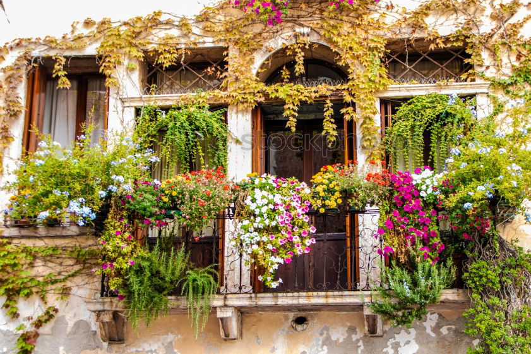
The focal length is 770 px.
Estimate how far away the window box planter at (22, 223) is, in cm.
832.8
